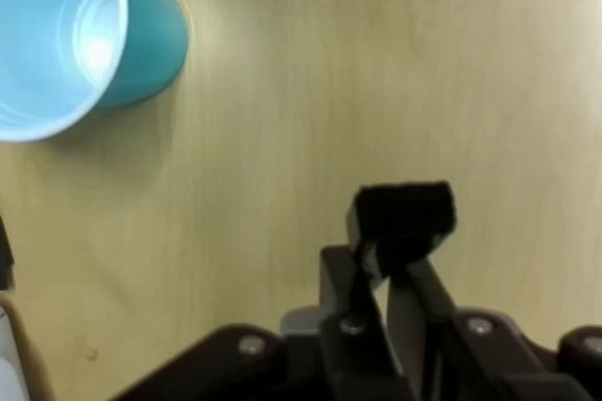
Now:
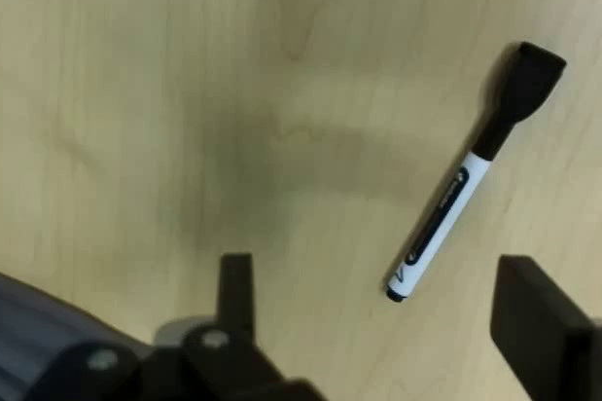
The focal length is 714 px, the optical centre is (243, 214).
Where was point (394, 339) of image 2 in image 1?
out of view
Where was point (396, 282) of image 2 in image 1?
out of view
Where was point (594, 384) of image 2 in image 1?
on the gripper
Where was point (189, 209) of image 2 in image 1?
out of view
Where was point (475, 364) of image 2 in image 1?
out of view
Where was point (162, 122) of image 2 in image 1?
hidden
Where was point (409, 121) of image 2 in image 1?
hidden
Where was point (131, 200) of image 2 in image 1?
hidden
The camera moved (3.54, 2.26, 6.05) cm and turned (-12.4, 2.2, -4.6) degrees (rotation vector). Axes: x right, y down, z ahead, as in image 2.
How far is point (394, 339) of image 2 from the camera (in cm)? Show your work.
In image 1: out of view, so can't triangulate
Depth by eye ≈ 35.4 cm
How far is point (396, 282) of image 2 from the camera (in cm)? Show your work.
In image 1: out of view, so can't triangulate
Depth by eye ≈ 33.8 cm
